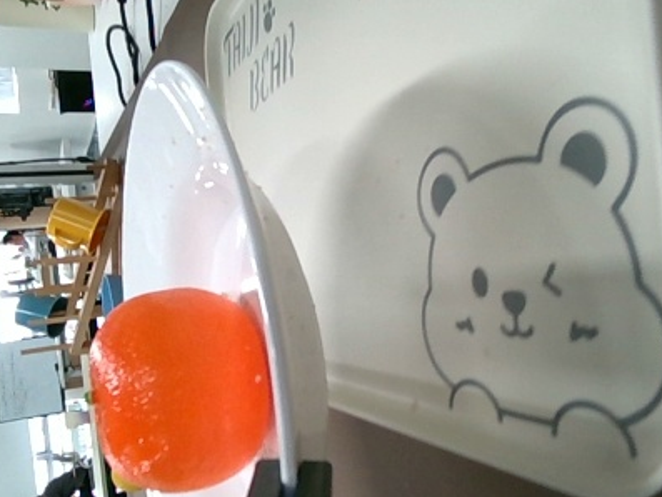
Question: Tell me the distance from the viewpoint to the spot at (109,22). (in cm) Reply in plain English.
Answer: Relative to the camera, the spot at (109,22) sits at a depth of 97.6 cm.

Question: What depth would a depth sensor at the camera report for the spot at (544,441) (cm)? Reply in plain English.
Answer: Along the camera's viewing axis, the spot at (544,441) is 19.7 cm out.

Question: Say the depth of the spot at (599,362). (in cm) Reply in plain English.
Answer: The camera's distance to the spot at (599,362) comes out to 17.6 cm.

